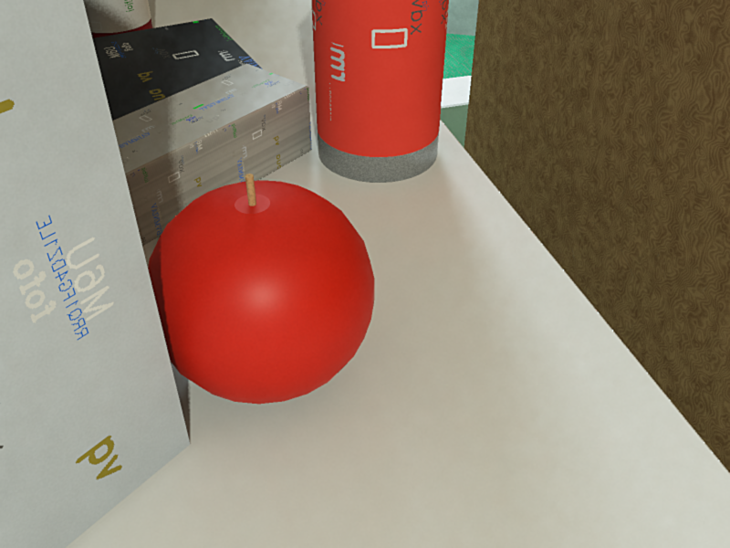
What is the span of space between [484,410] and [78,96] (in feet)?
0.548

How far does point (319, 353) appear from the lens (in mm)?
223

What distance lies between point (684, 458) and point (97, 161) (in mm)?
202

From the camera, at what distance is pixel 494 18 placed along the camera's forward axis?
88.2 centimetres

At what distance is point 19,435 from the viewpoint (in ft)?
0.595

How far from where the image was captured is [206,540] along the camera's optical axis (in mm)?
215

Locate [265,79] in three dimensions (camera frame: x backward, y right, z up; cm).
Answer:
(-37.7, -5.2, 10.1)

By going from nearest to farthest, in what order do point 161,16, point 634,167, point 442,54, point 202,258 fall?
point 202,258
point 442,54
point 161,16
point 634,167

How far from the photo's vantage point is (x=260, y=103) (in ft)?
1.165

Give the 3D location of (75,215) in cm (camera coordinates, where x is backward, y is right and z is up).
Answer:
(-16.8, -6.8, 1.4)

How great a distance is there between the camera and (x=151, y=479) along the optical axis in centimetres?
23.1

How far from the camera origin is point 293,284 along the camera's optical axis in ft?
0.700

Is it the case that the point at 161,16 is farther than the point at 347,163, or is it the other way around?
the point at 161,16

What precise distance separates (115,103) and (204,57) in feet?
0.244

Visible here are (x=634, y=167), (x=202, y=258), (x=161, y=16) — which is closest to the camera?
(x=202, y=258)

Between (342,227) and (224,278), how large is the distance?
1.72 inches

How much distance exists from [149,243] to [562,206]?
0.575 meters

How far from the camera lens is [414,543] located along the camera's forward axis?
0.214 meters

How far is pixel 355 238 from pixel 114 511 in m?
0.114

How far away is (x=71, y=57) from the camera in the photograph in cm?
15.2

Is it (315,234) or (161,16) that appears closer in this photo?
(315,234)

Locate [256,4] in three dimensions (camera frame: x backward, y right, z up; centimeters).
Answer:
(-57.9, -8.7, 21.7)

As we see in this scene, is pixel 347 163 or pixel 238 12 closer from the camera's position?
pixel 347 163
